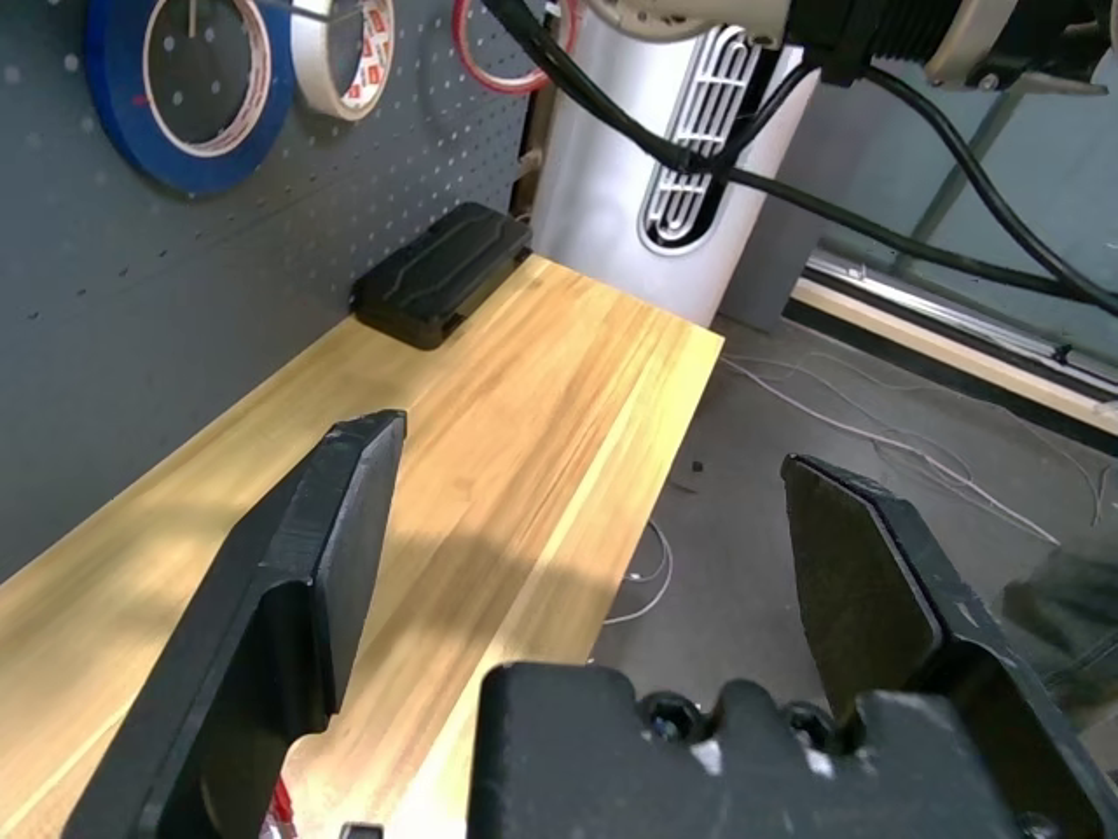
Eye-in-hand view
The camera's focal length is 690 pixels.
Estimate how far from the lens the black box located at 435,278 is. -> approx. 57.2 centimeters
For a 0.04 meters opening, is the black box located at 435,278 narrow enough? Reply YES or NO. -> NO
